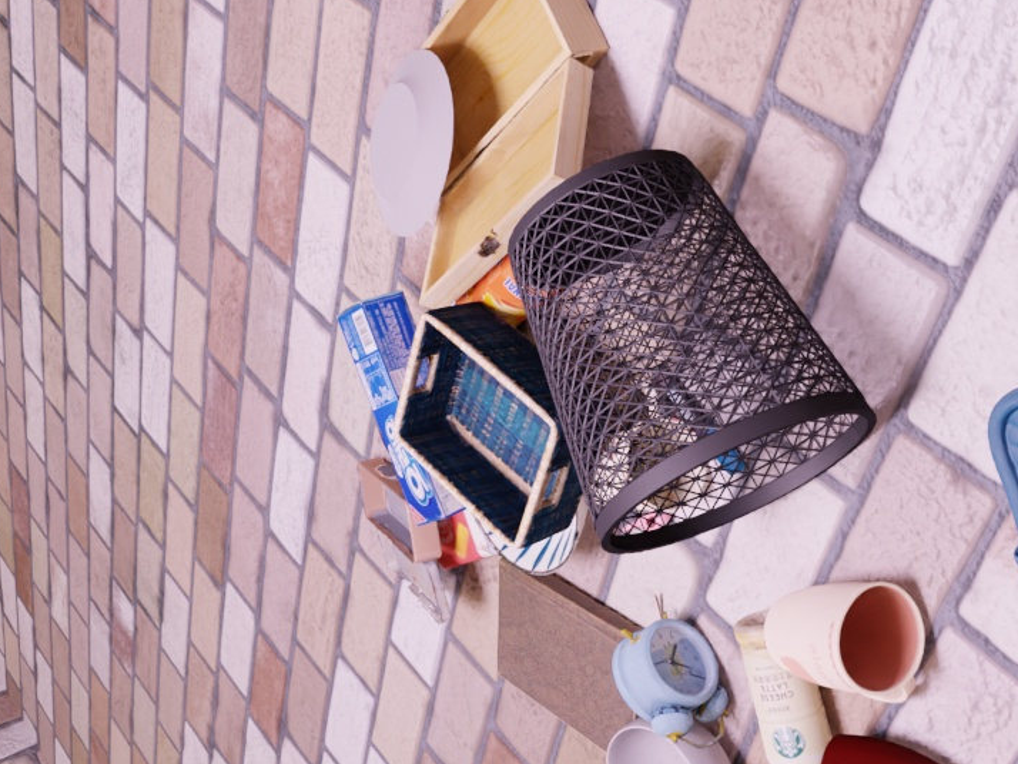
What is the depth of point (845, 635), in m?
0.964
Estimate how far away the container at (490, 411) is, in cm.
116.3
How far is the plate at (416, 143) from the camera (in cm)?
122.3
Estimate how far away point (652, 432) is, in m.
1.107
